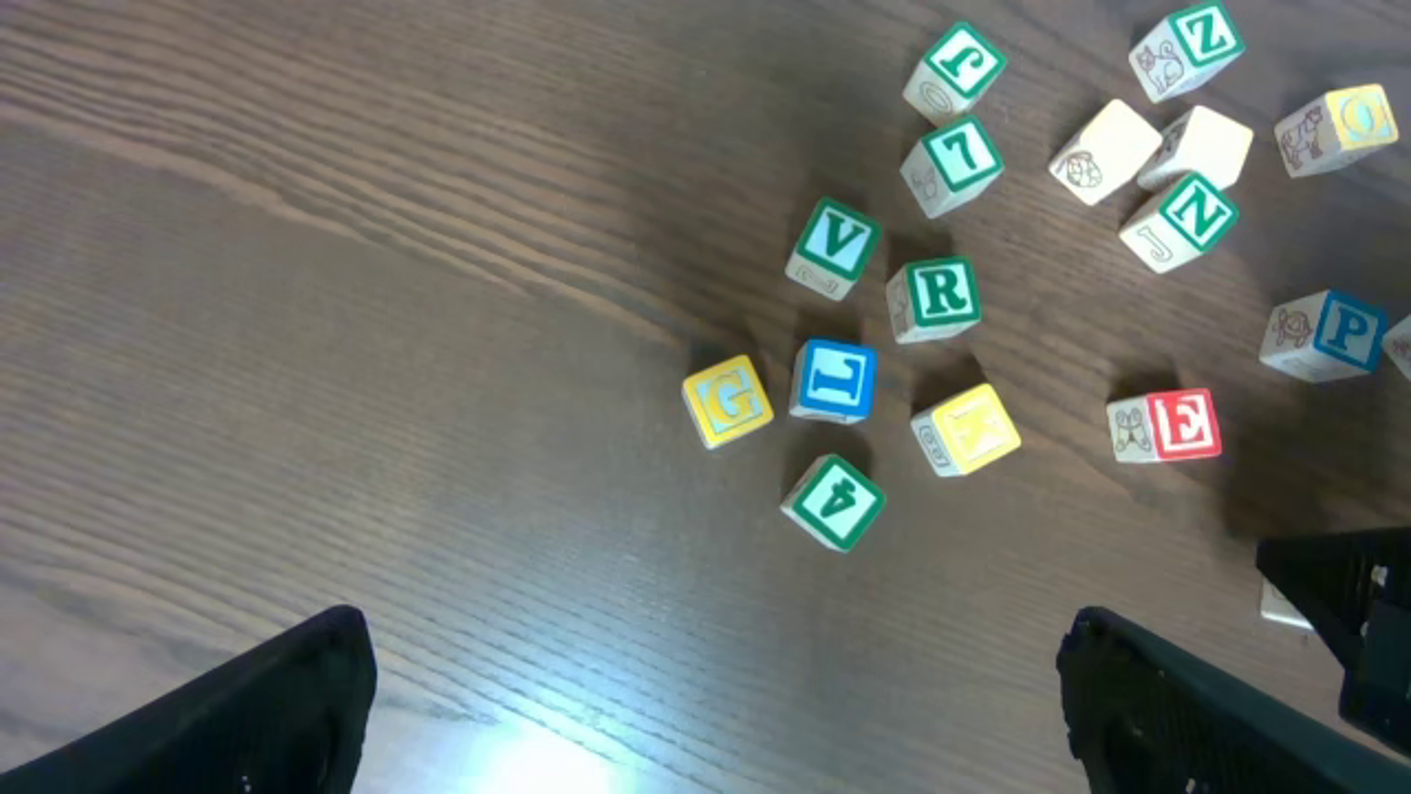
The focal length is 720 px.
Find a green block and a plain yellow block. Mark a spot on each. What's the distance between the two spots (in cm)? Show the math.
Green block: at (953, 69), depth ≈ 32.8 cm
Plain yellow block: at (968, 431), depth ≈ 30.5 cm
Gap in the image plane ≈ 16.6 cm
Depth gap = 32.8 - 30.5 = 2.3 cm
Distance = √(gap in the image plane² + depth gap²) = √(16.6² + 2.3²) = 16.8 cm
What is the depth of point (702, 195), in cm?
34.7
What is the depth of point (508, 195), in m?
0.342
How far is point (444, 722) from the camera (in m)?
0.308
